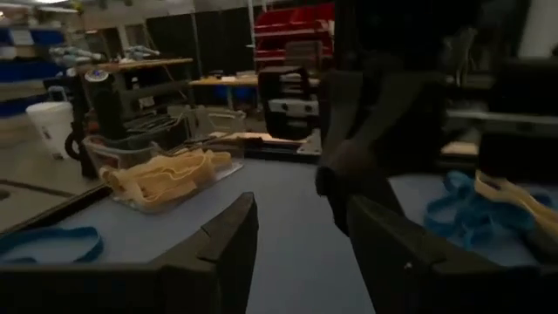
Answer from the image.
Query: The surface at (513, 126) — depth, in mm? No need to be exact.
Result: 140 mm.
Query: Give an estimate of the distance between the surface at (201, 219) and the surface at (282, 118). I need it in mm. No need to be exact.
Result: 247 mm.
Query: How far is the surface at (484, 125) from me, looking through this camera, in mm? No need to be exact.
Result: 147 mm.
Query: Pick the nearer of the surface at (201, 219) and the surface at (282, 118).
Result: The surface at (282, 118).
